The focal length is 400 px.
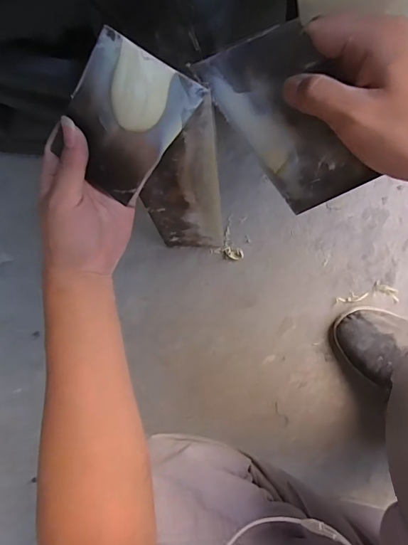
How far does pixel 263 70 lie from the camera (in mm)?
264

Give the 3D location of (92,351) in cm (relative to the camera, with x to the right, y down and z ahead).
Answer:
(-9.1, 6.4, 32.4)

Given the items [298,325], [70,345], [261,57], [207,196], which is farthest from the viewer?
[298,325]

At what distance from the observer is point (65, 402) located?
0.309m

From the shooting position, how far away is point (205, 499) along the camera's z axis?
35.6 cm

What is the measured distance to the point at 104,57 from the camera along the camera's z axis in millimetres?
252

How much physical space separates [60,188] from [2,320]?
46.4 centimetres

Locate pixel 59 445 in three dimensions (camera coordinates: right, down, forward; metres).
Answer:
(-0.108, 0.130, 0.299)

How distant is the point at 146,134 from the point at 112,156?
0.118 ft

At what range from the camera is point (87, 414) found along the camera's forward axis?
1.017 feet

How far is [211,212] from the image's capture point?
0.483 meters

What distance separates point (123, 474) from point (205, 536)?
10.5cm

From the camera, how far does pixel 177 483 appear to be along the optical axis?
0.367m

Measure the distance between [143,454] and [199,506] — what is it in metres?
0.080

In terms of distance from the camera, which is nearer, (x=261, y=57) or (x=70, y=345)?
(x=261, y=57)

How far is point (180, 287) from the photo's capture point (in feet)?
2.034

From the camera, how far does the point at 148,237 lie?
0.610 m

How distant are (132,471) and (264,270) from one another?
0.370 meters

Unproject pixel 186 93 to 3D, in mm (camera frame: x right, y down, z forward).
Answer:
(-12, -122, 272)

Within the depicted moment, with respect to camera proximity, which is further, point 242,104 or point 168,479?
point 168,479

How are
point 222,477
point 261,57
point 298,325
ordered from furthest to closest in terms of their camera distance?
point 298,325 → point 222,477 → point 261,57

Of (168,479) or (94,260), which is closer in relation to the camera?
(94,260)

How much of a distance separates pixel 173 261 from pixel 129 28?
36.6cm
